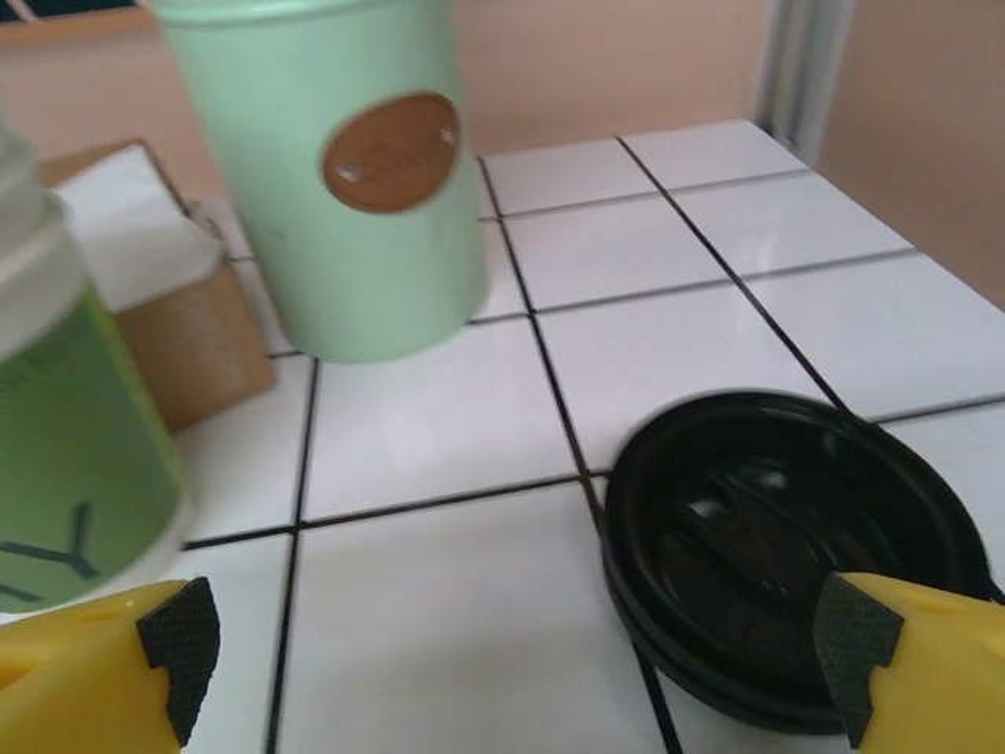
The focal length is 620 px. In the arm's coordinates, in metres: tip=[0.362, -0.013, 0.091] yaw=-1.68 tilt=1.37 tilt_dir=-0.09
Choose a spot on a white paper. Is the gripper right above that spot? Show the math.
White paper: at (145, 250)
Spot straight below the gripper: below the image
Error right in the image ~ -0.159 m
Error up in the image ~ 0.192 m
Image right, in the arm's axes = (cos(yaw), sin(yaw)) = (cos(-1.68), sin(-1.68)) = (-0.109, -0.994)
Image up, in the arm's axes = (-sin(yaw), cos(yaw)) = (0.994, -0.109)
Move = error right * image right + error up * image up = -0.159 * (-0.109, -0.994) + 0.192 * (0.994, -0.109) = (0.208, 0.137) m
New position = tip + move = (0.362, -0.013) + (0.208, 0.137) = (0.570, 0.124) m
Distance to move = sqrt(0.208**2 + 0.137**2) = 0.249 m
Lined up (within 0.02 m)? 0.249 >= 0.02, so no
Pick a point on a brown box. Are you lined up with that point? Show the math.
Brown box: at (193, 338)
Spot straight below the gripper: below the image
Error right in the image ~ -0.124 m
Error up in the image ~ 0.143 m
Image right, in the arm's axes = (cos(yaw), sin(yaw)) = (cos(-1.68), sin(-1.68)) = (-0.109, -0.994)
Image up, in the arm's axes = (-sin(yaw), cos(yaw)) = (0.994, -0.109)
Move = error right * image right + error up * image up = -0.124 * (-0.109, -0.994) + 0.143 * (0.994, -0.109) = (0.156, 0.108) m
New position = tip + move = (0.362, -0.013) + (0.156, 0.108) = (0.518, 0.095) m
Distance to move = sqrt(0.156**2 + 0.108**2) = 0.190 m
Lined up (within 0.02 m)? 0.190 >= 0.02, so no
